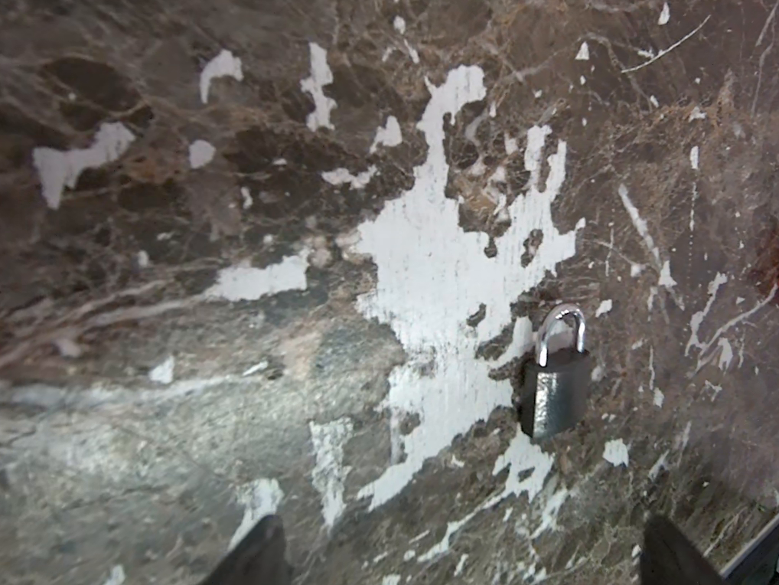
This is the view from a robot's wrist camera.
- How far forward must the end effector still travel before its fingertips come level with the grey padlock near <553, 384>? I need it in mm. Leave out the unit.
= 99
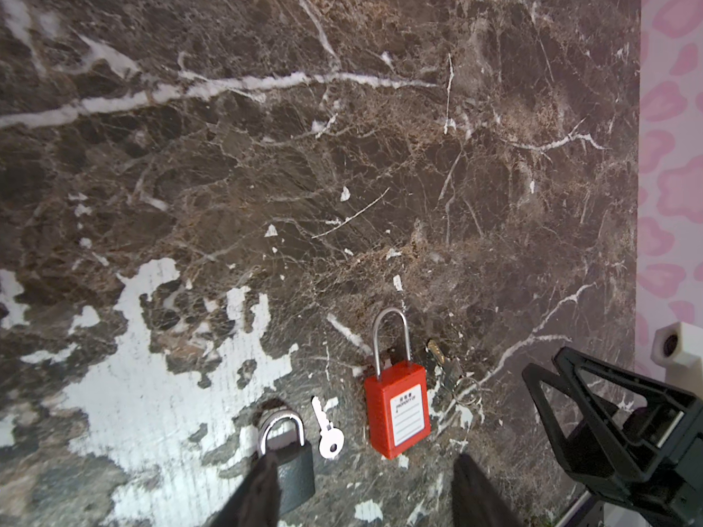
- How far forward must the end effector still travel before its fingertips come level with the small dark padlock near <295, 460>? I need it in mm. Leave out the unit.
= 69
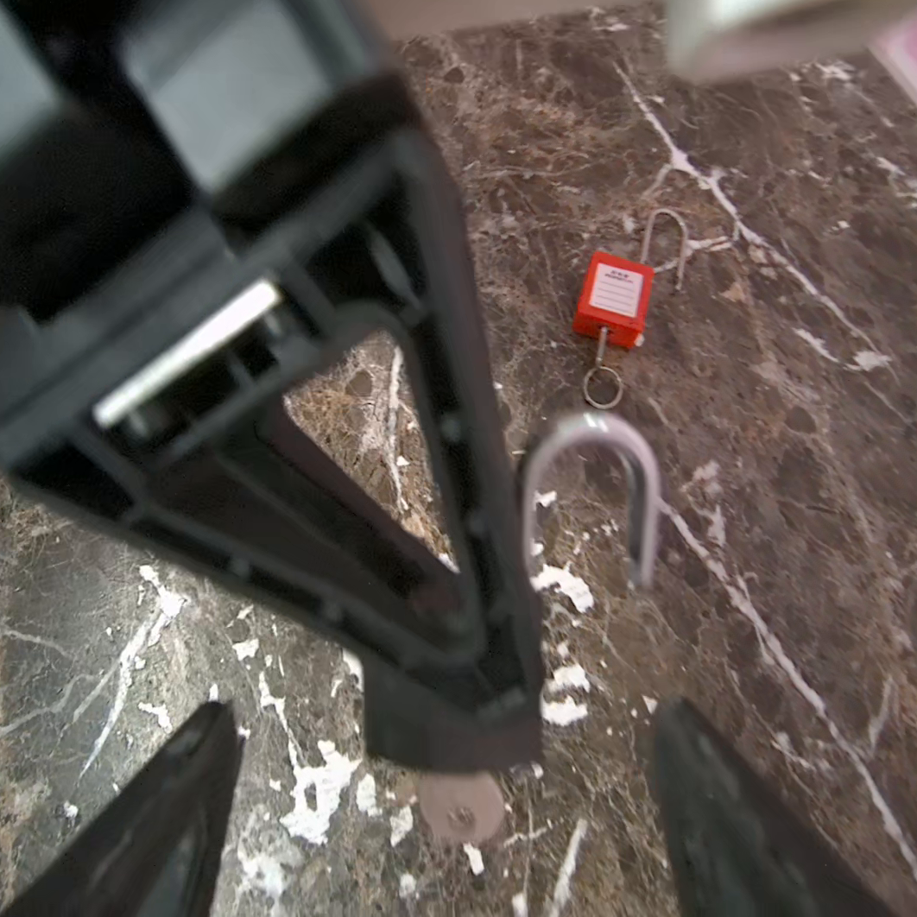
- How far forward must the end effector still travel before its fingertips come level with the red padlock near <611, 302>? I need it in mm. Leave out the unit.
= 269
